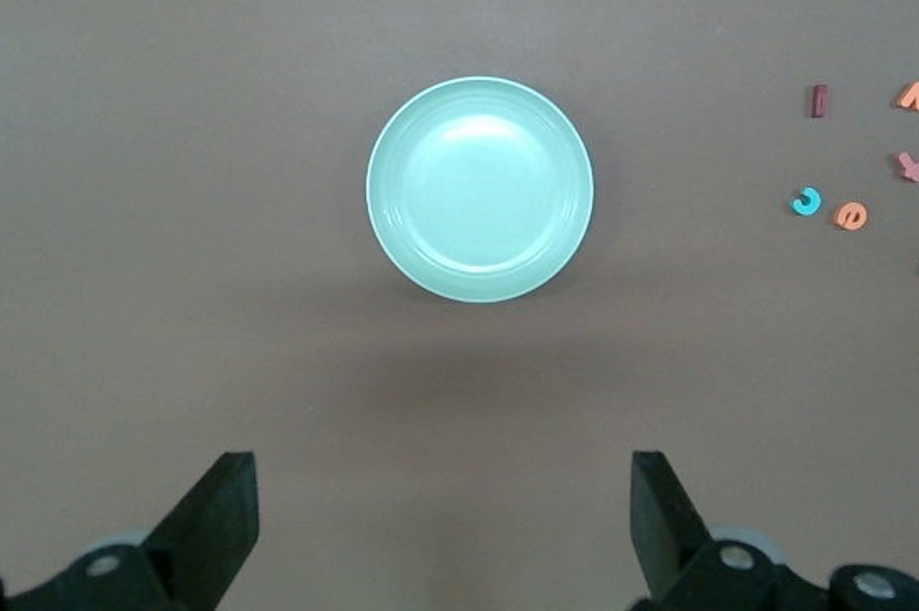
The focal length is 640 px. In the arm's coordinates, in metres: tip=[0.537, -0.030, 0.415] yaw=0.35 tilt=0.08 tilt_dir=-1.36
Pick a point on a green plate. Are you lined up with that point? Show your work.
Green plate: pixel (478, 190)
Where the gripper would land: (480, 217)
Error right in the picture ≈ -0.002 m
Error up in the picture ≈ 0.024 m
Picture right, in the arm's axes = (cos(yaw), sin(yaw)) = (cos(0.35), sin(0.35)) = (0.939, 0.343)
Picture up, in the arm's axes = (-sin(yaw), cos(yaw)) = (-0.343, 0.939)
Move = error right × picture right + error up × picture up = -0.002 × (0.939, 0.343) + 0.024 × (-0.343, 0.939) = (-0.010, 0.022) m
New position = tip + move = (0.537, -0.030) + (-0.010, 0.022) = (0.527, -0.008) m
Length of the move = √((-0.010)² + 0.022²) = 0.024 m
Lined up (within 0.02 m)? 0.024 ≥ 0.02, so no
